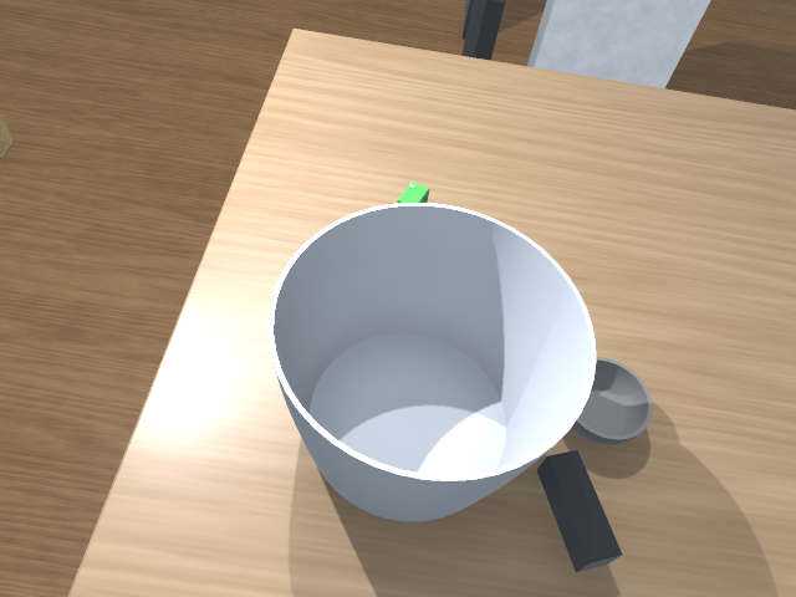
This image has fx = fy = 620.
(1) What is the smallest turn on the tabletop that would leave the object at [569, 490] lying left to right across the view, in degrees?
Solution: 76
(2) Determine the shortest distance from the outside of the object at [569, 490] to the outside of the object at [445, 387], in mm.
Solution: 17
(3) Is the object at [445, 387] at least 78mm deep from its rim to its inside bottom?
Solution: yes
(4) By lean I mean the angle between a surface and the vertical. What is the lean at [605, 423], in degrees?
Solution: 90
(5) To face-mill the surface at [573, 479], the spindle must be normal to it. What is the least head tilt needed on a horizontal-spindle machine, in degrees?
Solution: 90
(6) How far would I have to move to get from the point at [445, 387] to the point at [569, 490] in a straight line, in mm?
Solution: 106
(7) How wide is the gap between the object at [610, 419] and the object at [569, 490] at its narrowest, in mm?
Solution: 16
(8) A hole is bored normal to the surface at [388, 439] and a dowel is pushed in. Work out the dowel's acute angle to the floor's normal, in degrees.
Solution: 0
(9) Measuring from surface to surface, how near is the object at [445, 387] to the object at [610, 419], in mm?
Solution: 28
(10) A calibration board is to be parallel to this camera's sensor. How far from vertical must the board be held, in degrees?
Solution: 54
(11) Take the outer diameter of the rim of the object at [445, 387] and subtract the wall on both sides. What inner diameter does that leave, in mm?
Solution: 166
